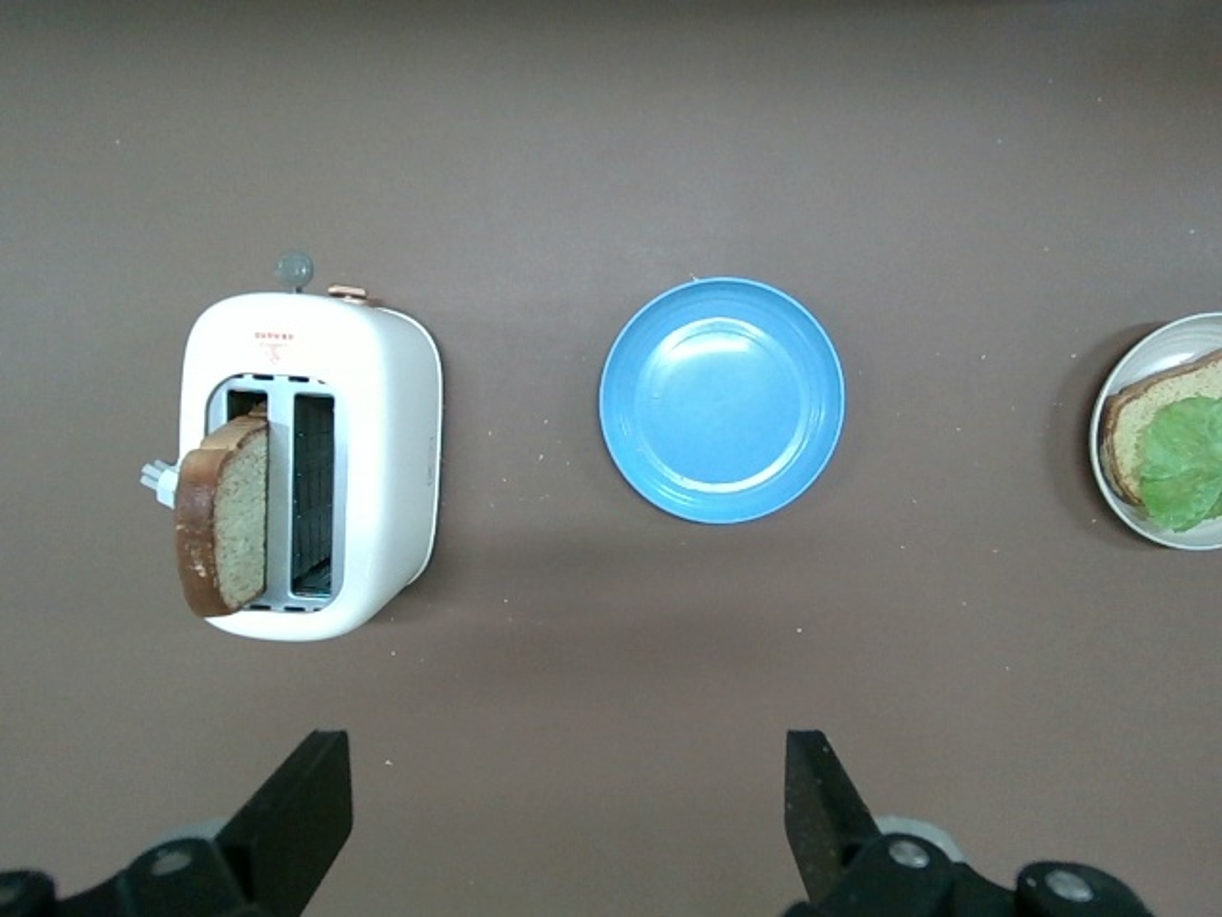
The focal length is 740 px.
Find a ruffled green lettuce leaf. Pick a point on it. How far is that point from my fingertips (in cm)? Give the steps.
Where the fingertips would meet: pixel (571, 746), depth: about 16.4 cm
Ruffled green lettuce leaf: pixel (1180, 469), depth: about 59.3 cm
Ahead = object depth - fingertip depth = 59.3 - 16.4 = 42.9 cm
Right of the fingertips: about 46.6 cm
Down from the fingertips: about -6.1 cm
Distance = sqrt(ahead^2 + right^2 + down^2) = sqrt(42.9^2 + 46.6^2 + (-6.1)^2) = 63.6 cm
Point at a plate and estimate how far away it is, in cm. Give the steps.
Pixel: (722, 377)
Edge pixels: (722, 277), (722, 522)
Size in pixels = 522 - 277 = 245 px
Actual size: about 19.8 cm
Distance from the camera = focal length * actual size / size in pixels = 740 * 19.8 / 245 = 59.8 cm
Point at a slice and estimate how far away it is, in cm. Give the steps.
Pixel: (222, 476)
Edge pixels: (218, 614), (222, 427)
Size in pixels = sqrt((222 - 218)^2 + (614 - 427)^2) = 187 px
Actual size: about 10.6 cm
Distance from the camera = focal length * actual size / size in pixels = 740 * 10.6 / 187 = 41.9 cm
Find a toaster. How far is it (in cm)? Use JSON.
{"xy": [340, 371], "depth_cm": 45.4}
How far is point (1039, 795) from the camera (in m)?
0.669
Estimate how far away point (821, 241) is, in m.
0.608
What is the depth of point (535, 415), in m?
0.619
